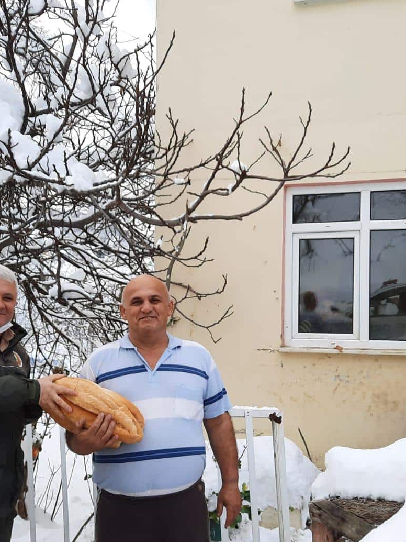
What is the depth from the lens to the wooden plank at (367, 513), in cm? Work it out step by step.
Edges: (330, 500), (402, 505)
Real span across the view ≈ 29.2 cm
Apparent span = √((402 − 330)² + (505 − 500)²) = 72 px
Focal length ≈ 480 px
Distance = focal length × real span ÷ apparent span = 480 × 29.2 ÷ 72 = 194.7 cm
